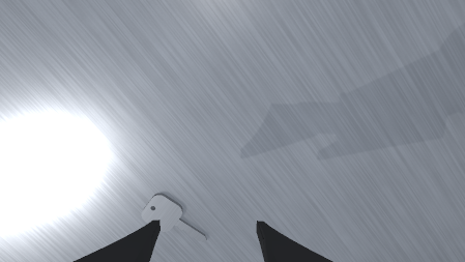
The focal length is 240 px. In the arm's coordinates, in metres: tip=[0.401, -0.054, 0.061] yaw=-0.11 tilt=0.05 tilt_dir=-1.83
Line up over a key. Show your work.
Key: pixel (169, 215)
Going straight down, the gripper lands at: (210, 182)
Error right in the picture ≈ -0.032 m
Error up in the picture ≈ -0.028 m
Picture right, in the arm's axes = (cos(yaw), sin(yaw)) = (cos(-0.11), sin(-0.11)) = (0.994, -0.110)
Picture up, in the arm's axes = (-sin(yaw), cos(yaw)) = (0.110, 0.994)
Move = error right × picture right + error up × picture up = -0.032 × (0.994, -0.110) + (-0.028) × (0.110, 0.994) = (-0.035, -0.024) m
New position = tip + move = (0.401, -0.054) + (-0.035, -0.024) = (0.366, -0.078) m
Distance to move = √((-0.035)² + (-0.024)²) = 0.042 m
Lined up to begin with (within 0.02 m)? 0.042 ≥ 0.02, so no
